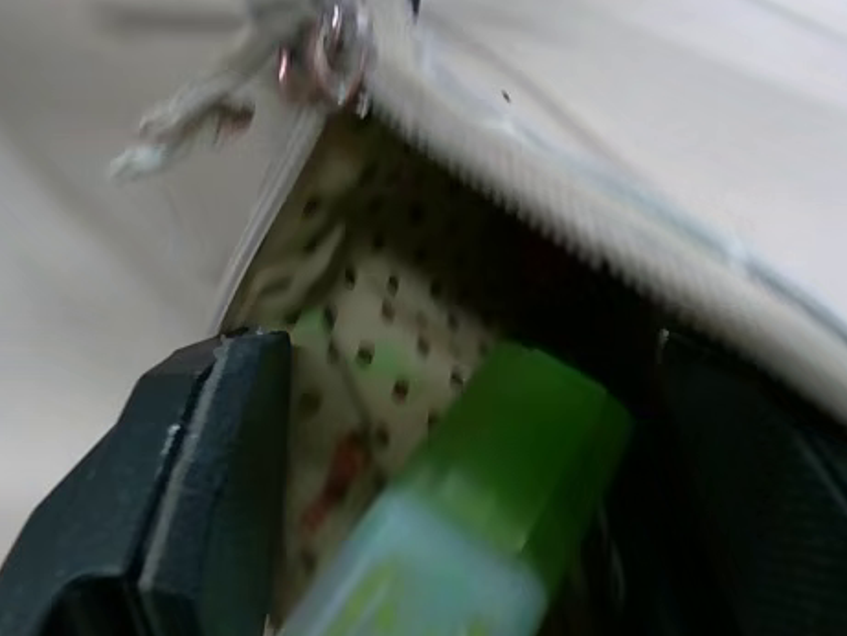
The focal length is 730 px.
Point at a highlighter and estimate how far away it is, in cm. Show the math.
Location: (460, 559)
Edge pixels: (363, 515), (547, 613)
Apparent span = √((547 - 363)² + (613 - 515)²) = 208 px
Actual span ≈ 2.5 cm
Distance from the camera = focal length × actual span / apparent span = 730 × 2.5 / 208 = 8.8 cm
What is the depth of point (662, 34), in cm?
25.9
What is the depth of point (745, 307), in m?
0.072
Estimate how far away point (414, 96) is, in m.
0.071
